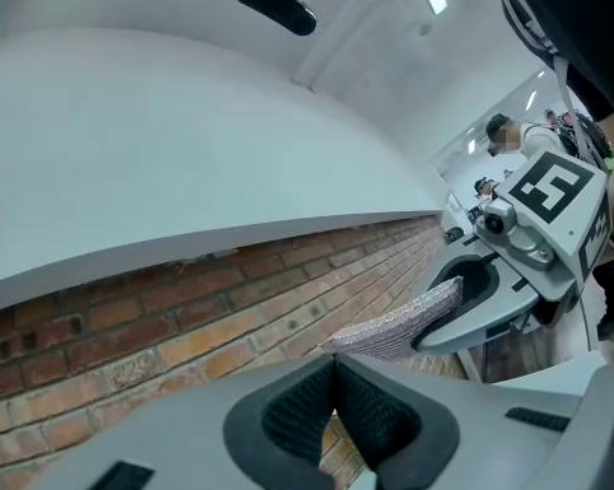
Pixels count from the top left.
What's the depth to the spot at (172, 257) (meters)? 0.367 m.
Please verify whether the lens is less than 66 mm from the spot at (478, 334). No.
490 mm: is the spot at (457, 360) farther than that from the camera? Yes.
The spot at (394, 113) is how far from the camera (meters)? 2.376 m.
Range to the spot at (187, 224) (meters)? 0.332 m.
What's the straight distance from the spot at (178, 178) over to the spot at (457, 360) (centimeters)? 157.7 cm.
